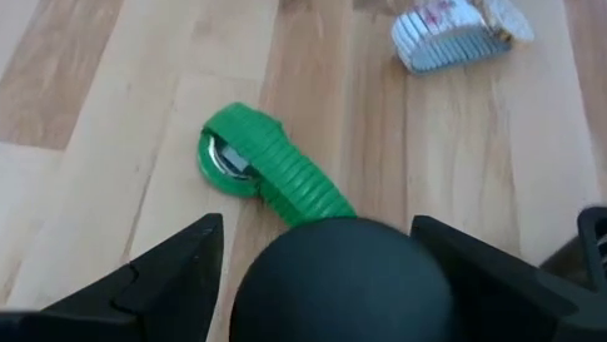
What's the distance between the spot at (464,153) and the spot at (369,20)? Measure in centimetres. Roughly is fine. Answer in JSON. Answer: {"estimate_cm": 9}
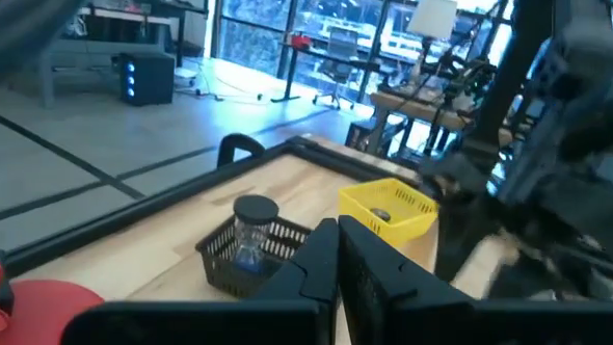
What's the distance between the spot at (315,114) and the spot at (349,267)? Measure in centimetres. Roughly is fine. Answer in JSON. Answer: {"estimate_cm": 457}
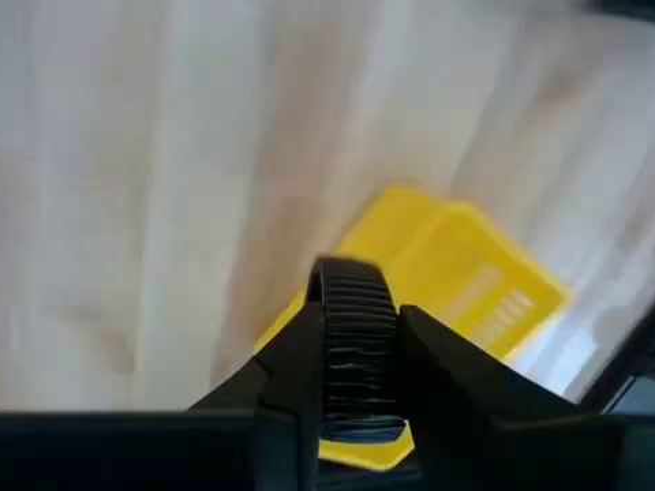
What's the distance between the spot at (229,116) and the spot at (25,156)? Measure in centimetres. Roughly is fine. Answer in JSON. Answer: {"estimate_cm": 8}
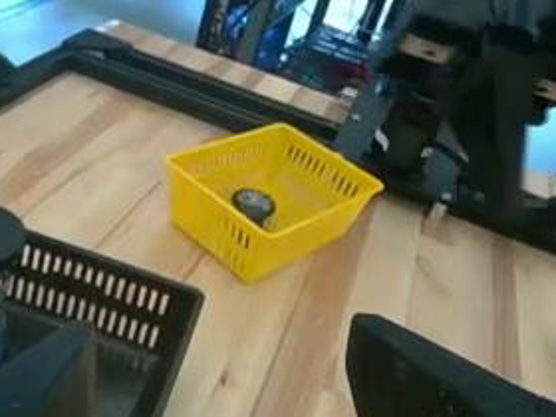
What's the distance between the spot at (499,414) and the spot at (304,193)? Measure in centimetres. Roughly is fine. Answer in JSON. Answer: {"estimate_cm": 51}
